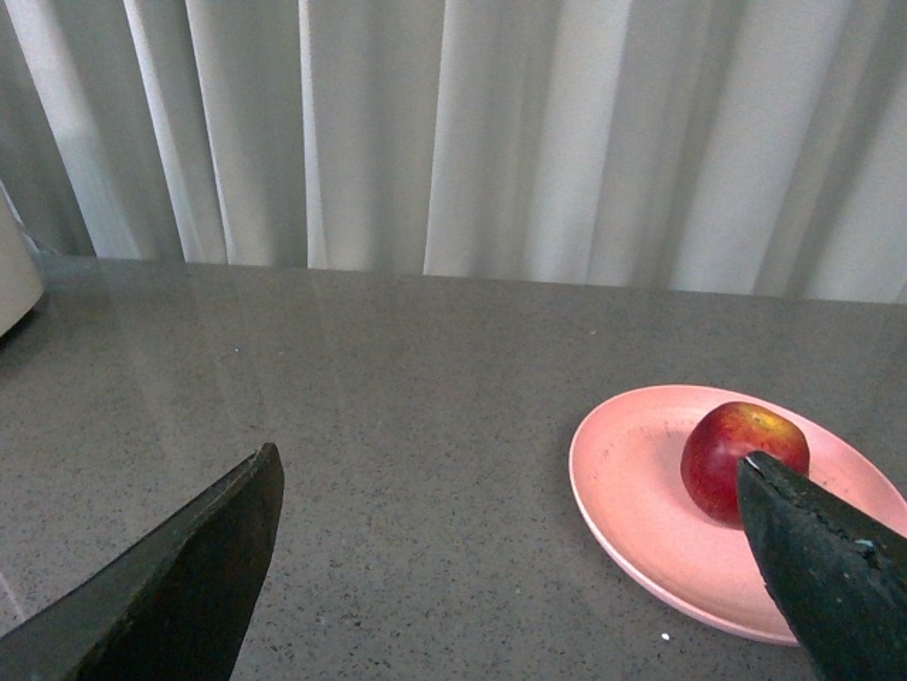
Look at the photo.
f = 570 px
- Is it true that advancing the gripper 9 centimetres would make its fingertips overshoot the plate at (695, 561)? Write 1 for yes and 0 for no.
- 0
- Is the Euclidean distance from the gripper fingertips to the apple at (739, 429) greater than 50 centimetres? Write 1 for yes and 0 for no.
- 0
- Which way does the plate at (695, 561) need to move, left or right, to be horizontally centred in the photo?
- Left
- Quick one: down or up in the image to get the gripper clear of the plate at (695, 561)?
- Up
